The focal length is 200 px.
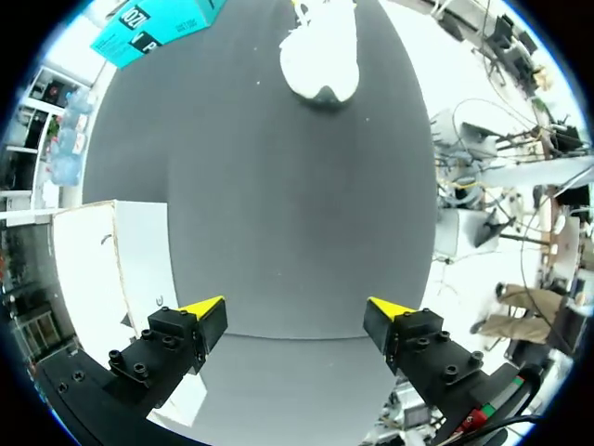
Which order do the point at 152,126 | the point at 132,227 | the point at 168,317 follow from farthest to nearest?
the point at 152,126
the point at 132,227
the point at 168,317

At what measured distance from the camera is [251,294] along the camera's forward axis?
0.803ft

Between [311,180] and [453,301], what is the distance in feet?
4.98

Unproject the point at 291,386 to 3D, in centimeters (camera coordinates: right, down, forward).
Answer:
(-1.0, 27.4, 25.9)

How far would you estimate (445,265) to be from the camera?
1007 mm

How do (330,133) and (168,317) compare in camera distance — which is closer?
(168,317)

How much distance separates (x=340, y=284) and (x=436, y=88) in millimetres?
1645

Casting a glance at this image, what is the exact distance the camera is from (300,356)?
25.3cm

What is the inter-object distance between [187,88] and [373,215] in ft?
1.14

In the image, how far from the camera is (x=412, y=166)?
233mm

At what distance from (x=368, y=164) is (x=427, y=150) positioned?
0.11 meters

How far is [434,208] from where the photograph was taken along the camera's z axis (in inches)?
9.36

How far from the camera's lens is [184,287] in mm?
244

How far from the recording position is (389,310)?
0.08 m

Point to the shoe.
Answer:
(320, 51)

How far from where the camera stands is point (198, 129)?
8.94 inches

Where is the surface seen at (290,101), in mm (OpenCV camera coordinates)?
(-10, -170, 225)
